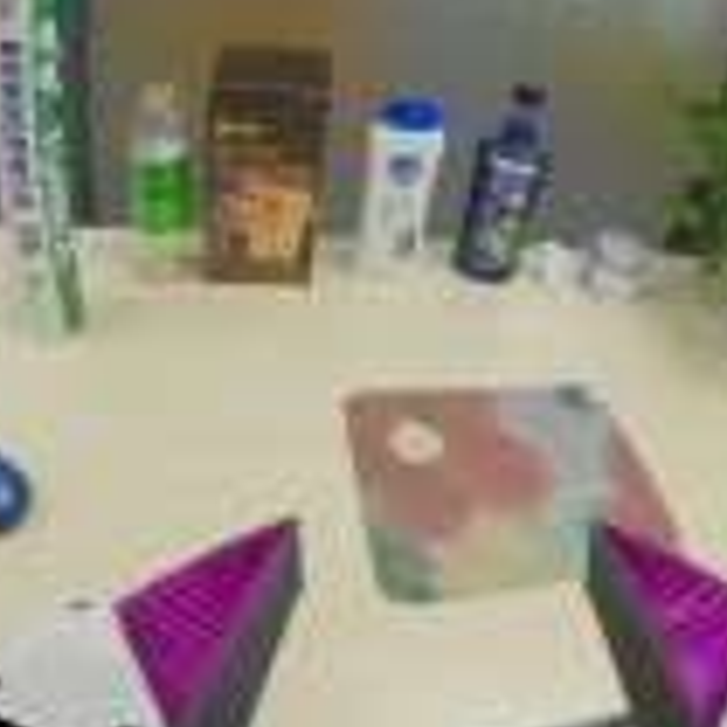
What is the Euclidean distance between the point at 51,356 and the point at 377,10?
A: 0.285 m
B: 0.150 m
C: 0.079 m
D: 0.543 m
D: 0.543 m
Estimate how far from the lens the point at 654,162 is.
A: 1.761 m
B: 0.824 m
B: 0.824 m
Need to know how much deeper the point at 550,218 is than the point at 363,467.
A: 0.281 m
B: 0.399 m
B: 0.399 m
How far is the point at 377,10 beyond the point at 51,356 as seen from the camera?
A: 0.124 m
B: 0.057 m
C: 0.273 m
A: 0.124 m
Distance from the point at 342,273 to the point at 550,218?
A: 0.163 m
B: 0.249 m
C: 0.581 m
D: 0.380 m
D: 0.380 m
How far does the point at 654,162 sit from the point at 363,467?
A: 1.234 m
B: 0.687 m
B: 0.687 m
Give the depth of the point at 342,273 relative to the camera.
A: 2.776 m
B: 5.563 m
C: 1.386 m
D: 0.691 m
D: 0.691 m
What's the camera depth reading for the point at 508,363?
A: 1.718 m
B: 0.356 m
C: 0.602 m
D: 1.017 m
C: 0.602 m
